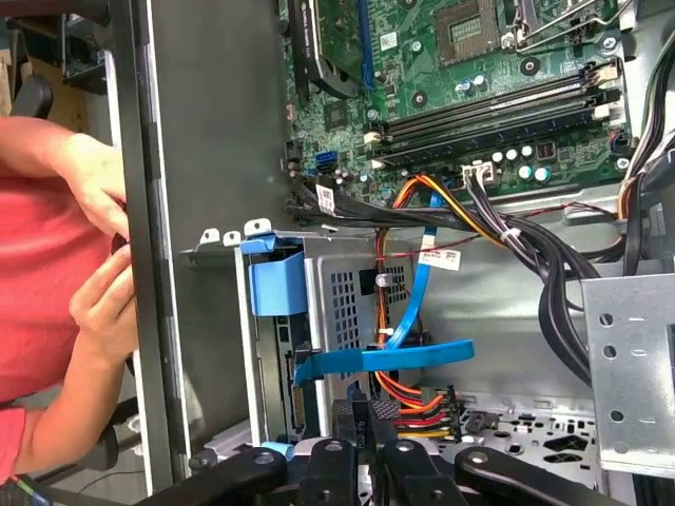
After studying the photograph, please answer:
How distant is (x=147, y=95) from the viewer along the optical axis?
9.19 inches

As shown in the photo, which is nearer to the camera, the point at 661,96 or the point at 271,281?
the point at 271,281

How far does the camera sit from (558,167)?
263mm

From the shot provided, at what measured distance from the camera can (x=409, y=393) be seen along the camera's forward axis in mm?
234

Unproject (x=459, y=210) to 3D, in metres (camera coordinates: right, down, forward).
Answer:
(0.072, -0.028, 0.243)

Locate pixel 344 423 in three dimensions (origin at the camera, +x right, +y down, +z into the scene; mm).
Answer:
(3, 54, 137)

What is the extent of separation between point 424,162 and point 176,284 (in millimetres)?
186

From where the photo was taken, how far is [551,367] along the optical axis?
0.284 m

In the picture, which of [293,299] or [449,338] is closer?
[293,299]

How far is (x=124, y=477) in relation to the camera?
5.953 ft

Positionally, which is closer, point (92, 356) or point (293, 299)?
point (293, 299)

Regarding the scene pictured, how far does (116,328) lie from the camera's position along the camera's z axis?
1.474 ft

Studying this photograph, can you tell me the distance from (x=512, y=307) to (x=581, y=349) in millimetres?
132

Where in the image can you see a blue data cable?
(415, 295)

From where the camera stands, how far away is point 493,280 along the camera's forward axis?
0.304 meters

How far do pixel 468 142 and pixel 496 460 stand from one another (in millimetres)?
211

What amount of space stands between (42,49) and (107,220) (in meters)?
2.108

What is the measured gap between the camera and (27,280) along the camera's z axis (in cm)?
59.3
